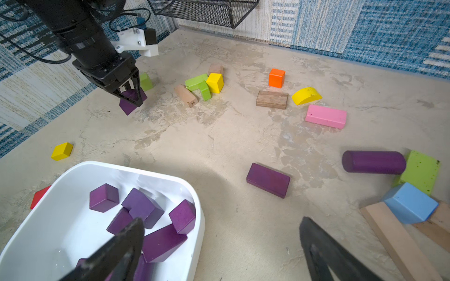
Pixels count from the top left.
The fingertips would draw level with the purple cylinder after a forward move of 0.117 m.
Counting only the direction the gripper points, the dark purple brick is ahead of the jaw tips by 0.265 m.
The remaining forward travel before the fingers are even with the white storage bin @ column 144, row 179 is 0.124 m.
Along the tool axis, the loose purple bar sits beyond the tool tip by 0.125 m.
Centering the claw on the dark purple brick means moving it 0.200 m to the left and 0.001 m up.
In the photo, the white storage bin is found to the left of the gripper.
